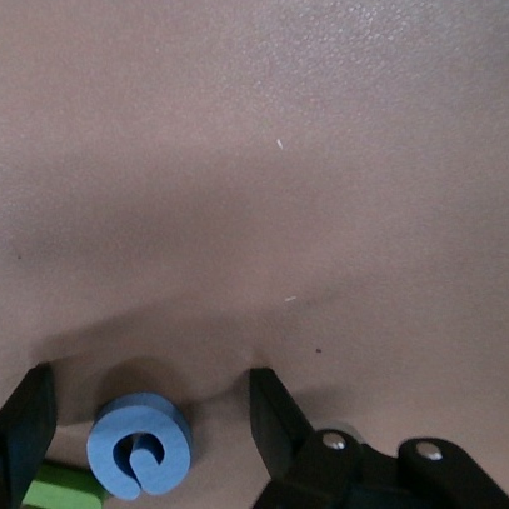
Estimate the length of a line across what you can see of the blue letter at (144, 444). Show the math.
Physical span ~ 3.2 cm
Opposite edges: (86, 455), (191, 436)
Apparent span = sqrt((191 - 86)**2 + (455 - 436)**2) = 107 px
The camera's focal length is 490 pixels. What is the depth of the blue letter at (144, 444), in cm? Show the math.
Distance = focal length * physical span / apparent span = 490 * 3.2 / 107 = 14.7 cm
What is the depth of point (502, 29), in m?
0.128
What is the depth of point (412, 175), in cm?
13.5
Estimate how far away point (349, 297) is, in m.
0.141
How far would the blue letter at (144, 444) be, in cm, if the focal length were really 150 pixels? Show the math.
Distance = focal length * physical span / apparent span = 150 * 3.2 / 107 = 4.5 cm
